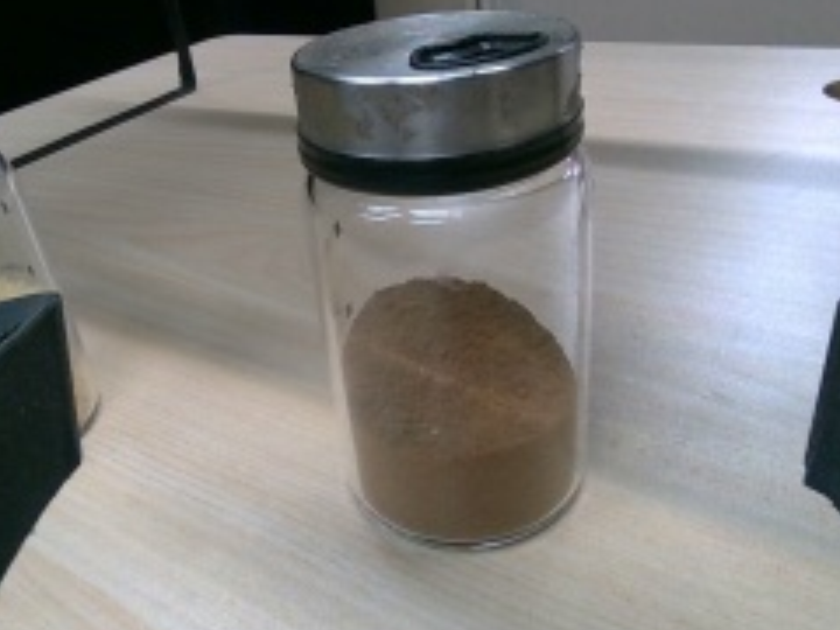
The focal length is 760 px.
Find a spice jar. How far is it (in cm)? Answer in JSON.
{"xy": [435, 96], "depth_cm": 12.5}
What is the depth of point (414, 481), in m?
0.17
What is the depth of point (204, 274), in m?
0.31
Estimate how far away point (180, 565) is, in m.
0.18
